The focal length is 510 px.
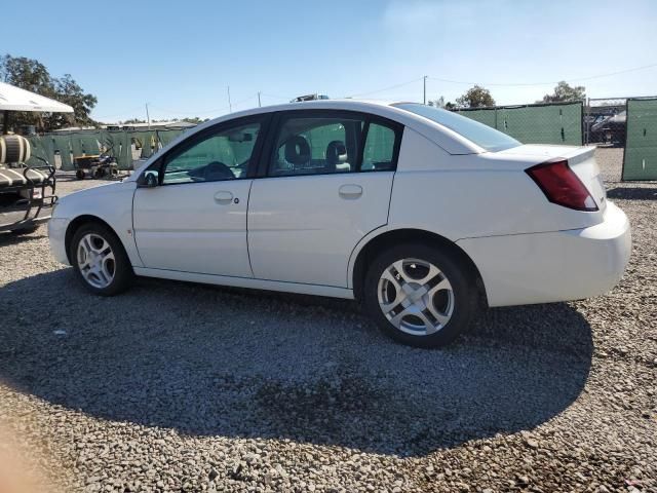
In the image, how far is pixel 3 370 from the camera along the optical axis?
3451mm

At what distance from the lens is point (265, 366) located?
3416mm

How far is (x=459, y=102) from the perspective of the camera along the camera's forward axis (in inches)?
2537

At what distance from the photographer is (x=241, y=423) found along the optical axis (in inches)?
109

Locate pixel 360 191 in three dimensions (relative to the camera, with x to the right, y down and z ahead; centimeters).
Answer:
(22, -38, 351)

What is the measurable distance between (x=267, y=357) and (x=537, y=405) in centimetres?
175

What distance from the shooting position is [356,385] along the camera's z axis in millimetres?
3119

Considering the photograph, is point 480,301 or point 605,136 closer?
point 480,301

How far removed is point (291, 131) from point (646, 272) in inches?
144

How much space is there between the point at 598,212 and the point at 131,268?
3.94 m

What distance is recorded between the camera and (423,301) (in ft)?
11.5

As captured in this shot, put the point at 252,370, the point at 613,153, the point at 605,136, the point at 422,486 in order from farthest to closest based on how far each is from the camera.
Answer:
the point at 605,136
the point at 613,153
the point at 252,370
the point at 422,486

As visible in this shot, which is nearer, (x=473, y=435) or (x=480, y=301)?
(x=473, y=435)

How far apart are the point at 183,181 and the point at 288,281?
1323 mm

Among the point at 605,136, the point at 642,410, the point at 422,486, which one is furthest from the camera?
the point at 605,136

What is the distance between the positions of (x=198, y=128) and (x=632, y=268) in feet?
14.4

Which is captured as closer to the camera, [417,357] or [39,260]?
[417,357]

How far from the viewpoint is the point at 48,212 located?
809 centimetres

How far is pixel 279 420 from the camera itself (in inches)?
110

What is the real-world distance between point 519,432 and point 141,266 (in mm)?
3500

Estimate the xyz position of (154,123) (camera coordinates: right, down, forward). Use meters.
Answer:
(-23.47, -16.55, 68.38)

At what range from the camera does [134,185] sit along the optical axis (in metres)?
4.58

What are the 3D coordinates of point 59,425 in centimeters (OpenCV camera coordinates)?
(-149, 99, 280)
